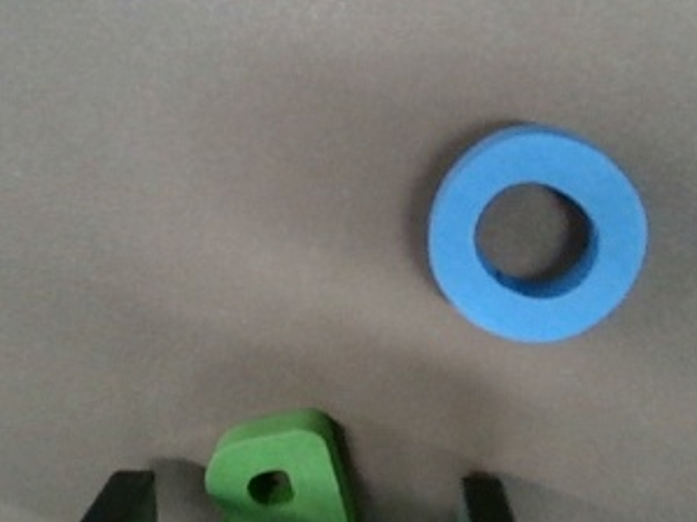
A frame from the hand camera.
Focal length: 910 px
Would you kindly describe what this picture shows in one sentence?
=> A blue ring lies at the upper right, and a green piece with a small hole in it is partly visible at the bottom edge, near two dark gripper fingers.
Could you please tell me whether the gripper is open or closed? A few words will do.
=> It is open.
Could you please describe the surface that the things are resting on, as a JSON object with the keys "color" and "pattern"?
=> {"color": "greyish brown", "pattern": "plain"}
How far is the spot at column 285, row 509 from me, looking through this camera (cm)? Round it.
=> 16 cm
